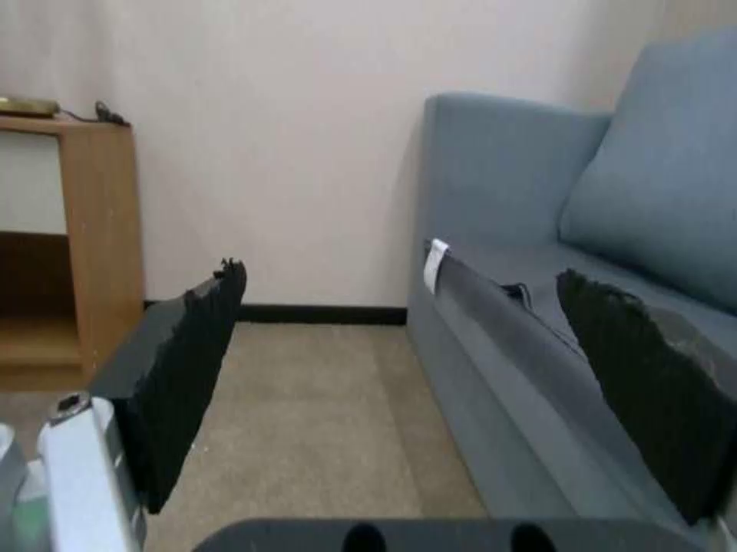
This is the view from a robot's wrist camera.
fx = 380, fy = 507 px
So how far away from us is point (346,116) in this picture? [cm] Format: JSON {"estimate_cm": 114.4}
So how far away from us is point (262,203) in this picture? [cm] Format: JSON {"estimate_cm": 114.5}
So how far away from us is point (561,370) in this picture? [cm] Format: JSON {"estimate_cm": 48.6}
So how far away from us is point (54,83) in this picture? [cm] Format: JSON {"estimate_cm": 98.9}
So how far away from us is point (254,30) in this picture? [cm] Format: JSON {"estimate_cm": 105.4}
